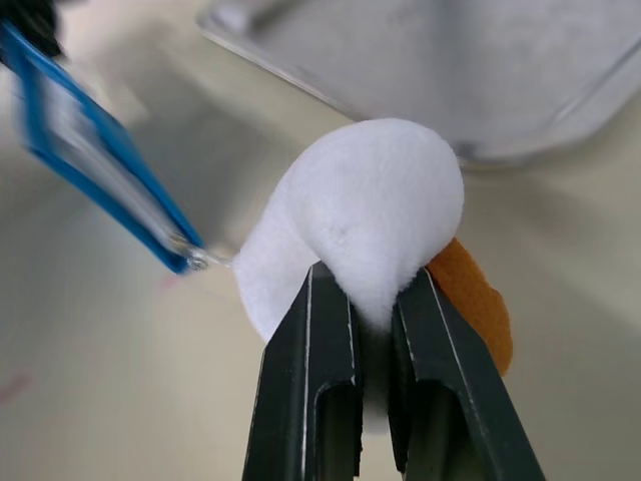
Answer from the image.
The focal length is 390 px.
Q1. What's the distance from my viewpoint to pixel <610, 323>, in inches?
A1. 4.2 inches from the camera.

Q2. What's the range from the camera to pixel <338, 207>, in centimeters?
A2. Roughly 7.7 centimeters.

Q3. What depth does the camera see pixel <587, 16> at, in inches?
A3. I'd estimate 7.4 inches.

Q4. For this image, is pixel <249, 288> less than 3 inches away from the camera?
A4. No.

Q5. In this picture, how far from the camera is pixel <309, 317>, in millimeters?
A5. 66 millimeters or so.

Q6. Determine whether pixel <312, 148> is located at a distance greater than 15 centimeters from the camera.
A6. No.

